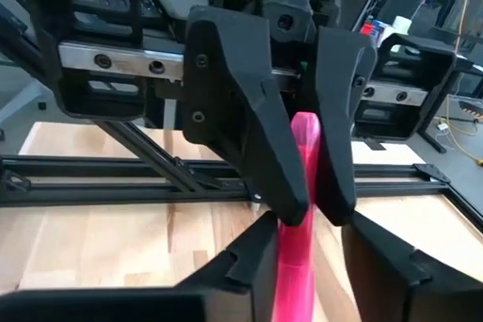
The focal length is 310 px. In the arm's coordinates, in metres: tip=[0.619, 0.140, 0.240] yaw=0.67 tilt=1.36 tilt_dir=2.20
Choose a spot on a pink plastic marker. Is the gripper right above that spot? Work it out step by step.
Pink plastic marker: at (296, 264)
Spot straight below the gripper: (313, 220)
Offset right in the image ≈ -0.005 m
Offset up in the image ≈ -0.013 m
Image right, in the arm's axes = (cos(yaw), sin(yaw)) = (cos(0.67), sin(0.67)) = (0.784, 0.621)
Image up, in the arm's axes = (-sin(yaw), cos(yaw)) = (-0.621, 0.784)
Move = offset right * image right + offset up * image up = -0.005 * (0.784, 0.621) + (-0.013) * (-0.621, 0.784) = (0.004, -0.013) m
Target = tip + move = (0.619, 0.140) + (0.004, -0.013) = (0.623, 0.127) m
Length of the move = sqrt(0.004^2 + (-0.013)^2) = 0.014 m
Lined up (within 0.02 m)? 0.014 < 0.02, so yes
